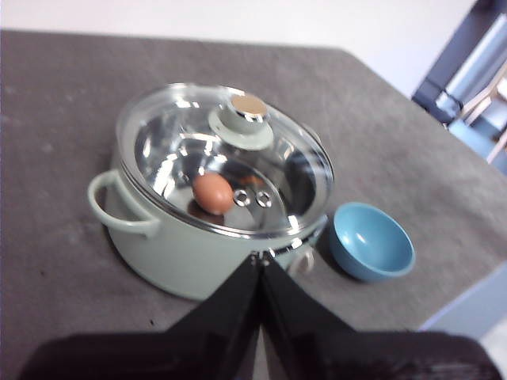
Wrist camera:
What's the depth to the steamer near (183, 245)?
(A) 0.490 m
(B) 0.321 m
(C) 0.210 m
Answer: B
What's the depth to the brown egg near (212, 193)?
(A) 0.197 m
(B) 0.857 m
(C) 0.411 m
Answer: C
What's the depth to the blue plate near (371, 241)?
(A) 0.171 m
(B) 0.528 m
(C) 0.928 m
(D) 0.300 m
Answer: B
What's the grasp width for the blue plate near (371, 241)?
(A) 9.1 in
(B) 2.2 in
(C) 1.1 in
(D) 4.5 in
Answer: D
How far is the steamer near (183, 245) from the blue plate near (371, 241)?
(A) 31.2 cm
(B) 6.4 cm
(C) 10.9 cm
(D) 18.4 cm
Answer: A
